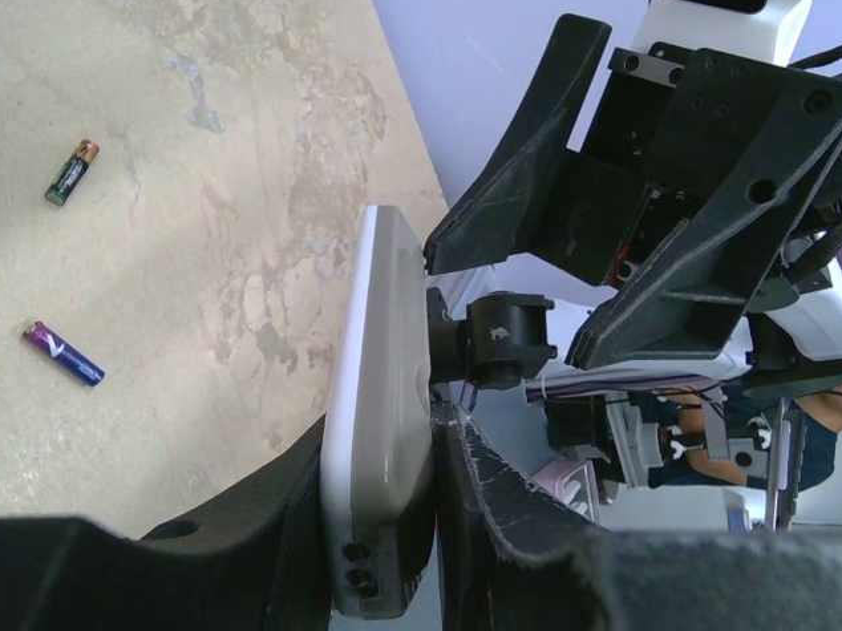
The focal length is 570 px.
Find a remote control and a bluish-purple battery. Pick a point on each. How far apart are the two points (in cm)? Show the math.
Remote control: pixel (379, 352), depth ≈ 13.2 cm
Bluish-purple battery: pixel (61, 354), depth ≈ 29.0 cm
Difference across the image ≈ 17.7 cm
Depth difference = 29.0 - 13.2 = 15.8 cm
Distance = √(difference across the image² + depth difference²) = √(17.7² + 15.8²) = 23.7 cm
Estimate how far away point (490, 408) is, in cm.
79.3
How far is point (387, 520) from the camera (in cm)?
10.4
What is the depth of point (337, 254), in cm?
53.4
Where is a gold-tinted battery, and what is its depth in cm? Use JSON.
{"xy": [71, 173], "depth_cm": 30.9}
